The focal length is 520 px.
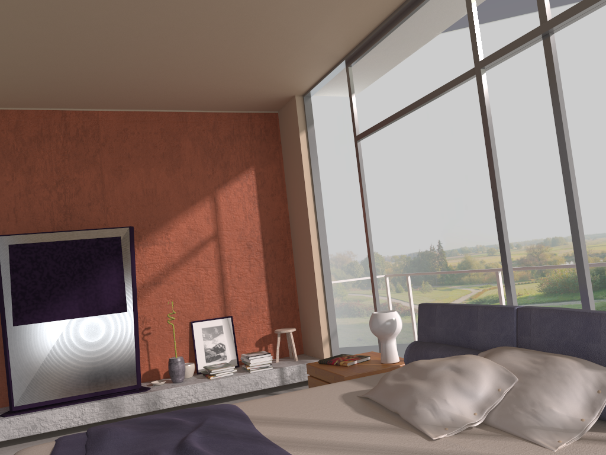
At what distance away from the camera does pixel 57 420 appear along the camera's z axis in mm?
4573

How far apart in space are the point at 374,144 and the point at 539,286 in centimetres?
877

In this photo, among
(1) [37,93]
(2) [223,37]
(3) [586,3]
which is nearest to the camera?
(3) [586,3]

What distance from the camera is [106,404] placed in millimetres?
4734

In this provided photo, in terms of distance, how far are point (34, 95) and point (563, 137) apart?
4.57 metres

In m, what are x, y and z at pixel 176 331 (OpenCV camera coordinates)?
(-1.35, 1.11, 5.59)

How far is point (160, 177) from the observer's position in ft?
18.7

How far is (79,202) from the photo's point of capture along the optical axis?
5.38 metres

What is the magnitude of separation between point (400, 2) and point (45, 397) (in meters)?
4.44

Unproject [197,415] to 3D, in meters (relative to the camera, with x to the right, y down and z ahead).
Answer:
(-0.52, 0.93, 2.59)

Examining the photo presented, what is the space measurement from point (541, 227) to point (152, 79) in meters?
19.0

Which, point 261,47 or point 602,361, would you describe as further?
point 261,47

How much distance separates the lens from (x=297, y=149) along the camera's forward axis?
230 inches

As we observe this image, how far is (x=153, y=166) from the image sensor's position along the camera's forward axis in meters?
5.70

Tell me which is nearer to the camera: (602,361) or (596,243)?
(602,361)

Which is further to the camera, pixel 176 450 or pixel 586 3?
pixel 586 3

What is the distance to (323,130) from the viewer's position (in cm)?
2336

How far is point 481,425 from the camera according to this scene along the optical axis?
6.84 feet

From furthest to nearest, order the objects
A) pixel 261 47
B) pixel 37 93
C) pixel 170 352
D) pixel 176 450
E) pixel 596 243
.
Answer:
pixel 596 243, pixel 170 352, pixel 37 93, pixel 261 47, pixel 176 450

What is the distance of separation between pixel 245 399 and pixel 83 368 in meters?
1.60

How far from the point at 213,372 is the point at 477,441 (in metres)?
3.69

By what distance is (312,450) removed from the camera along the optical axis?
200 cm

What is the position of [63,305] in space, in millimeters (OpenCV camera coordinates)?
(-2199, 720, 4821)
